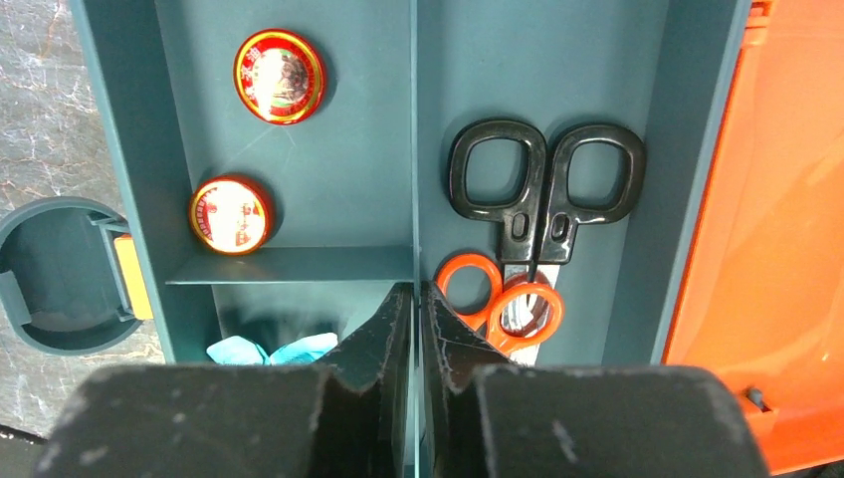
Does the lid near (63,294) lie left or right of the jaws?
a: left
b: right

a: left

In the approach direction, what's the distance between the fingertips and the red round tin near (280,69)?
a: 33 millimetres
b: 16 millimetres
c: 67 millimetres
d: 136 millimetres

a: 33 millimetres

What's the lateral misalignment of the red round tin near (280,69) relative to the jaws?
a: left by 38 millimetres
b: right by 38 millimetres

a: left by 38 millimetres

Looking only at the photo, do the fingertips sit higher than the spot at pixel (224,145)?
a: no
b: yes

a: no

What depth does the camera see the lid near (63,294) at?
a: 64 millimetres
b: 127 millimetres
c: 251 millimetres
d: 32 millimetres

b: 127 millimetres

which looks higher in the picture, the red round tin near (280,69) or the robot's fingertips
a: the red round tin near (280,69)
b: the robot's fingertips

a: the red round tin near (280,69)

